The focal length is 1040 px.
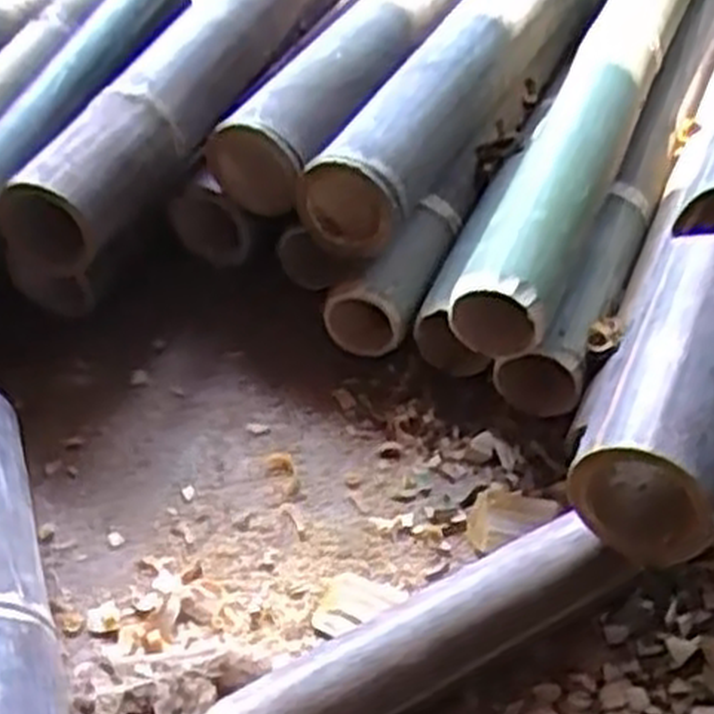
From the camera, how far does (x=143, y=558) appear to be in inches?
23.95

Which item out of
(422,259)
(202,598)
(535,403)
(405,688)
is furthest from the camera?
(422,259)

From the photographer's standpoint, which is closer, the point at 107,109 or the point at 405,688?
the point at 405,688

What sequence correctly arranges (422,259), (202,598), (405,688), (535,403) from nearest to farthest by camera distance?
(405,688) → (202,598) → (535,403) → (422,259)

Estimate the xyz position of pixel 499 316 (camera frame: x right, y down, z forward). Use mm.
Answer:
(84, -24, 624)

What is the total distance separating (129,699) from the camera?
0.531 metres

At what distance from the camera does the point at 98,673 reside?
1.787ft

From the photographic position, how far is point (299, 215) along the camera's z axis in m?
0.734

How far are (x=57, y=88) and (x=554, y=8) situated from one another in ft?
1.300

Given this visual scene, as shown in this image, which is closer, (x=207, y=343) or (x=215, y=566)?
(x=215, y=566)

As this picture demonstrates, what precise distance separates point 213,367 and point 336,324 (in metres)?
0.093

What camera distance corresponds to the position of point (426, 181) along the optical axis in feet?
2.371

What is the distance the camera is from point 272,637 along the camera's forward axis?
1.859 feet

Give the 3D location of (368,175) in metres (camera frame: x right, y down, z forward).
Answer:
(0.007, -0.112, 0.647)

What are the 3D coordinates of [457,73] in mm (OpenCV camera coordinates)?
(72, -204, 752)

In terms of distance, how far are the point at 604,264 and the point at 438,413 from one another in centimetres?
14.7

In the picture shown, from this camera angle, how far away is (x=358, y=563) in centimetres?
60.1

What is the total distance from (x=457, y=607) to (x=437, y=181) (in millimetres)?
331

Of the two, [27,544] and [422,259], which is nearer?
[27,544]

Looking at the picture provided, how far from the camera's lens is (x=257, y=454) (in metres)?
0.662

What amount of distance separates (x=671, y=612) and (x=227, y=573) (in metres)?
0.245

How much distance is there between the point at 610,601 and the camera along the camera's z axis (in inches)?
21.93

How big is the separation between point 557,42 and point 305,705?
0.622 meters
